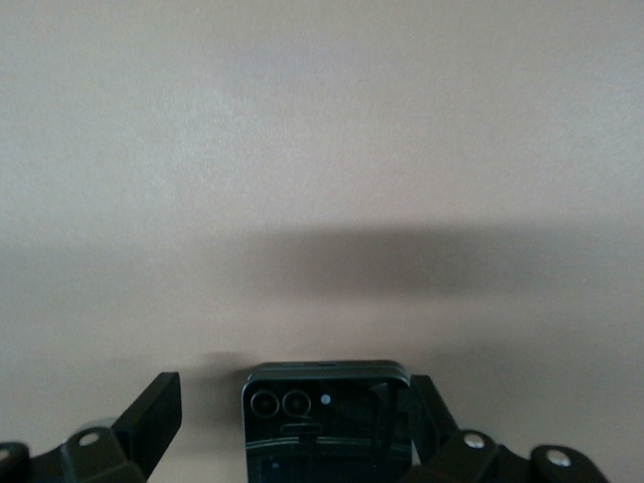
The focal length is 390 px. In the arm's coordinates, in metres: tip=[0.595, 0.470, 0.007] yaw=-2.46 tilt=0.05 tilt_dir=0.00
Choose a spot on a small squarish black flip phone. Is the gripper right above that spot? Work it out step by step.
Small squarish black flip phone: at (328, 422)
Going straight down, the gripper lands at: (298, 384)
Error right in the picture ≈ 0.012 m
Error up in the picture ≈ -0.017 m
Picture right, in the arm's axes = (cos(yaw), sin(yaw)) = (cos(-2.46), sin(-2.46)) = (-0.777, -0.630)
Picture up, in the arm's axes = (-sin(yaw), cos(yaw)) = (0.630, -0.777)
Move = error right * picture right + error up * picture up = 0.012 * (-0.777, -0.630) + (-0.017) * (0.630, -0.777) = (-0.020, 0.006) m
Target = tip + move = (0.595, 0.470) + (-0.020, 0.006) = (0.575, 0.476) m
Distance to move = sqrt((-0.020)^2 + 0.006^2) = 0.021 m
Lined up (within 0.02 m)? 0.021 >= 0.02, so no
